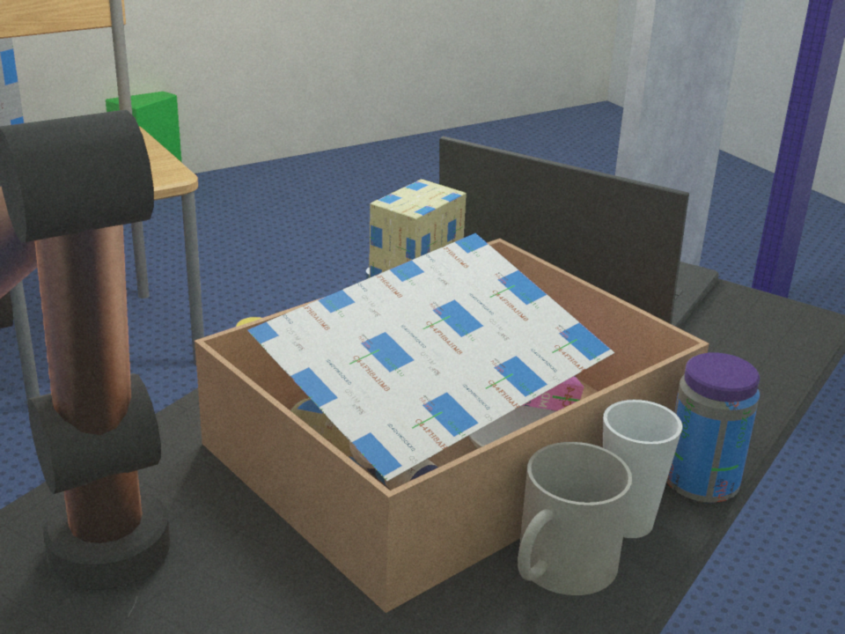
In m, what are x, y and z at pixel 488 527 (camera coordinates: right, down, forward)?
(0.058, 0.183, 0.968)

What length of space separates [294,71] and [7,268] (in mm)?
2925

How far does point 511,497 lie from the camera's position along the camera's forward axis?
97.3 cm

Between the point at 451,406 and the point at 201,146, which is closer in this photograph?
the point at 451,406

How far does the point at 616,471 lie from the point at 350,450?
0.767ft

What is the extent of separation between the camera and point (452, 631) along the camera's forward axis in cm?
90.3

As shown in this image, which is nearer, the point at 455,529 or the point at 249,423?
the point at 455,529

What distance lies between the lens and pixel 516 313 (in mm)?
1127

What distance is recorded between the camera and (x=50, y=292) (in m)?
0.794

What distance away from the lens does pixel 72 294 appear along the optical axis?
78.9 cm

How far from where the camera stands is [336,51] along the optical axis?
3.710 meters

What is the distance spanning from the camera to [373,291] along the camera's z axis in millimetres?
1113

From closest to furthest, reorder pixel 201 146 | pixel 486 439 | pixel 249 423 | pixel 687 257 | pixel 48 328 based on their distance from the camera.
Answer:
pixel 48 328
pixel 249 423
pixel 486 439
pixel 687 257
pixel 201 146

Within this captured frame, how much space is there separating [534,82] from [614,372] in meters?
3.179

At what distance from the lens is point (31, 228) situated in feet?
2.389

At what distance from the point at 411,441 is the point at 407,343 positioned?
0.122 meters

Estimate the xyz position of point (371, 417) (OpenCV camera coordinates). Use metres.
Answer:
(-0.046, 0.090, 0.991)
